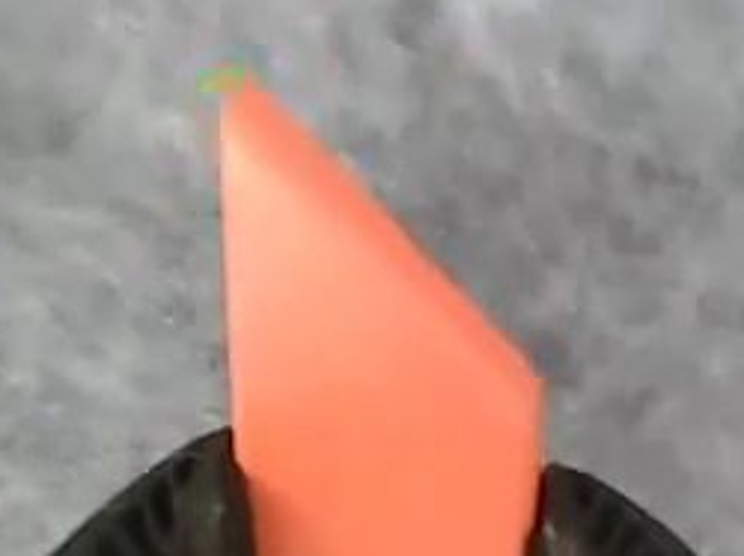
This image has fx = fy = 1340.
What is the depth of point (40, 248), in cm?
13.6
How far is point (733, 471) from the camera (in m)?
0.15
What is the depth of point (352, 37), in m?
0.13
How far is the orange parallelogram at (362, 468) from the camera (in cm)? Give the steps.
Physical size ~ 2.8 cm
Opposite edges: (243, 475), (543, 459)
Apparent size = sqrt((543 - 243)**2 + (475 - 459)**2) = 300 px
Distance = focal length * physical size / apparent size = 1340 * 2.8 / 300 = 12.5 cm
